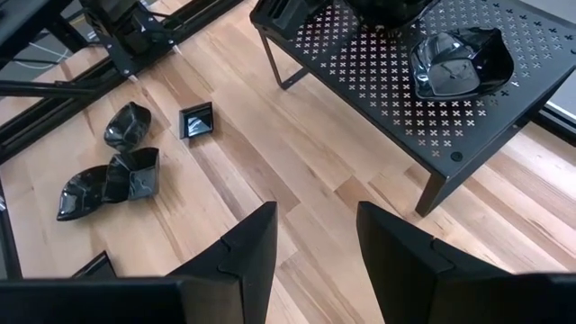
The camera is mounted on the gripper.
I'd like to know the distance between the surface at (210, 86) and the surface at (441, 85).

It comes to 0.41m.

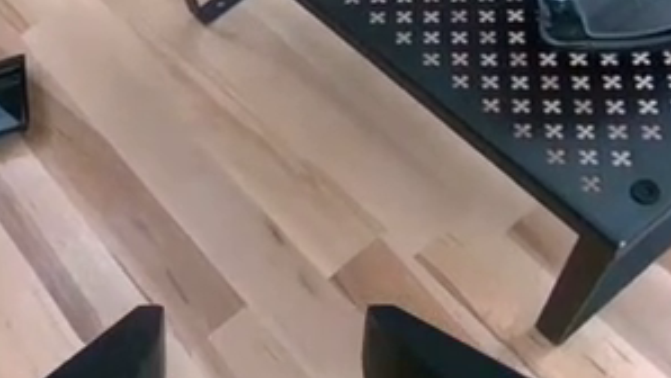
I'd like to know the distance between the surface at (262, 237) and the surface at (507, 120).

It comes to 0.18m.

